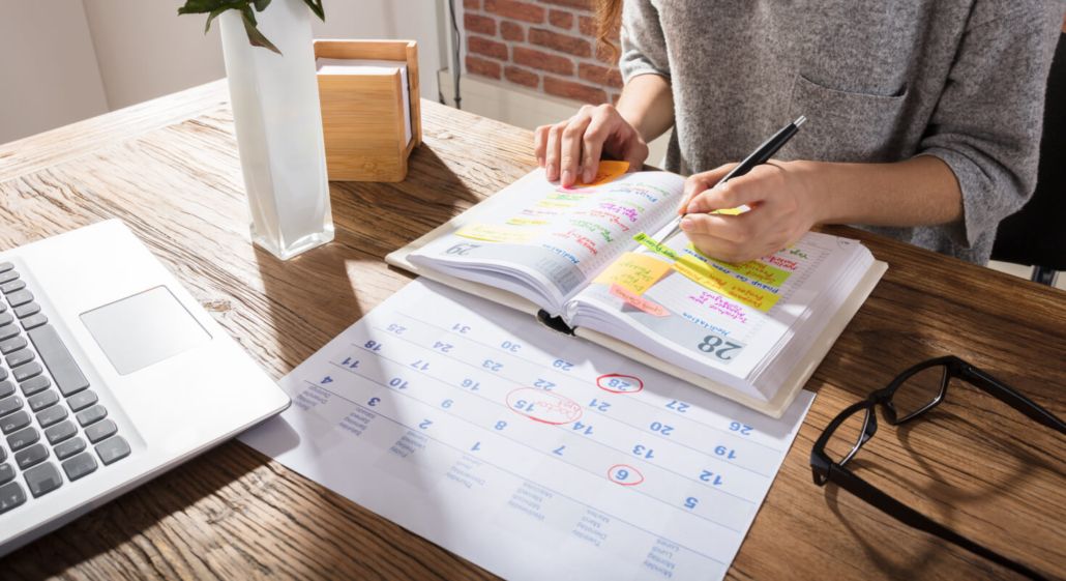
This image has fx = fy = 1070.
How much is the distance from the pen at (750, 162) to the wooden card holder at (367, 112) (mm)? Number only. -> 288
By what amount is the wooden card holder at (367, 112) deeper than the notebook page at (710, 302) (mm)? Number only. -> 157
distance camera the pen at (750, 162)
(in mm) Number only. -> 730
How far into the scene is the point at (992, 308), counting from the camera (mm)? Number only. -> 686
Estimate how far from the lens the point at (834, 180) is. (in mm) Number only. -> 744
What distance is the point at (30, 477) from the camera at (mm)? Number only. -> 527
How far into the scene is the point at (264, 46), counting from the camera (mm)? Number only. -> 649
